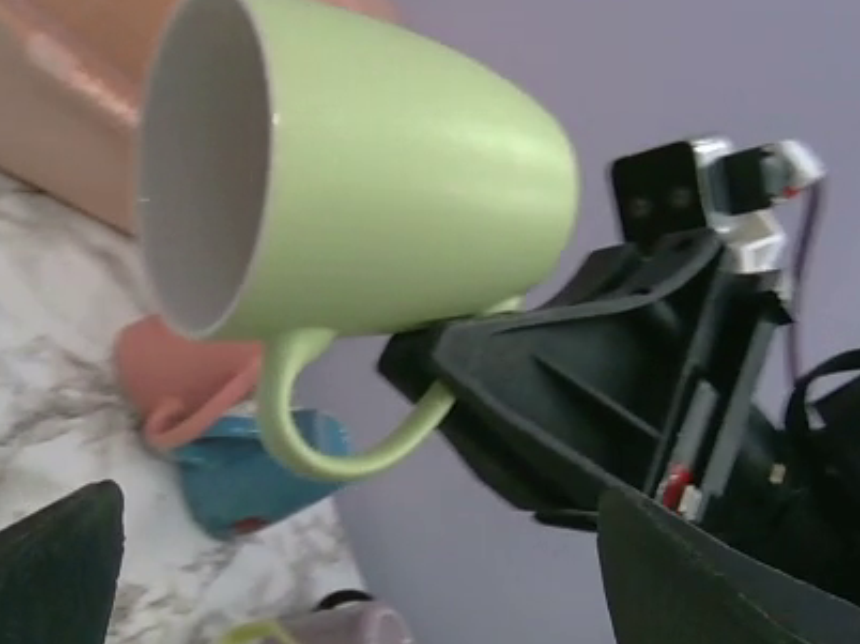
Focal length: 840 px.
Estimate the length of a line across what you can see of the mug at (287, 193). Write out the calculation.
Physical size ≈ 10.1 cm
Endpoints: (146, 90), (455, 316)
Apparent size = √((455 - 146)² + (316 - 90)²) = 383 px
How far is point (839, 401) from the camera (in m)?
0.29
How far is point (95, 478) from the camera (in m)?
0.51
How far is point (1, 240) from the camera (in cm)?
49.8
